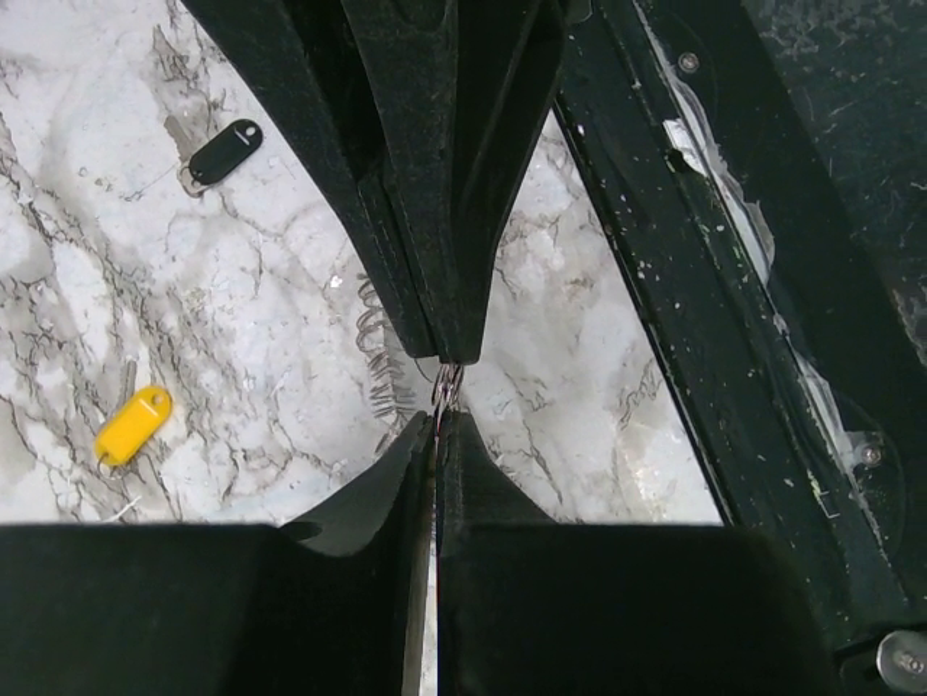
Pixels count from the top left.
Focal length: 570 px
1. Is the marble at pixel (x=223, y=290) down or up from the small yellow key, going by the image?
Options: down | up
up
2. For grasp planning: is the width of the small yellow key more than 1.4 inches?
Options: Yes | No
No
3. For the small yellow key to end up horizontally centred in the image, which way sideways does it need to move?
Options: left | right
right
